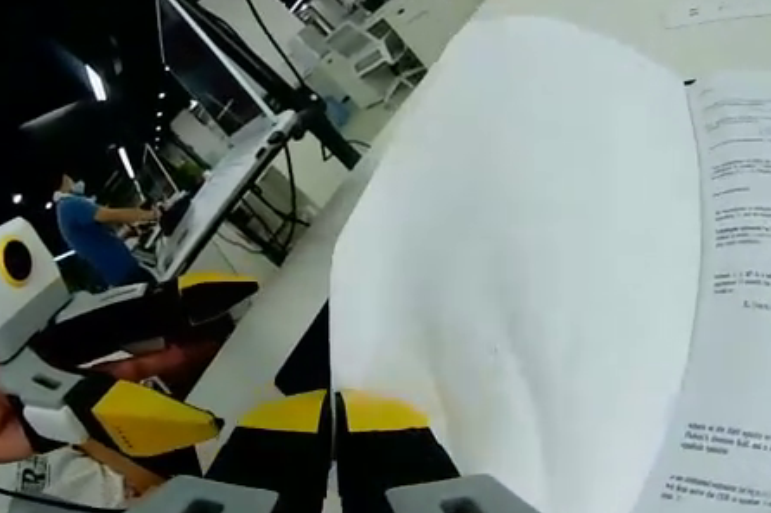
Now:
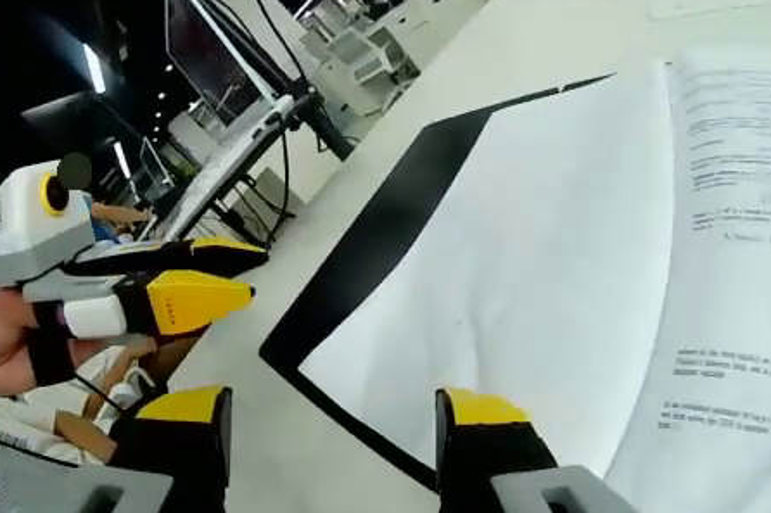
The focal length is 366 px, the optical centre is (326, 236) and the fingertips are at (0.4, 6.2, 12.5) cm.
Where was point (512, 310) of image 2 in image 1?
[535, 346]
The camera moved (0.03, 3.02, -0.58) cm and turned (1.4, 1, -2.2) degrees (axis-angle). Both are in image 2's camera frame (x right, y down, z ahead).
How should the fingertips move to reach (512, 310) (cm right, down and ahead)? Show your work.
Match in image 1: (535, 346)
Lens distortion: too large to triangulate
Estimated depth ≈ 15.7 cm
Right of the camera ≈ 8.9 cm
Down from the camera ≈ 3.5 cm
Offset = (right, down, depth) − fingertips = (8.9, 3.5, 15.7) − (0.4, 6.2, 12.5) = (8.5, -2.7, 3.2) cm
Would the fingertips close on that exact spot? no
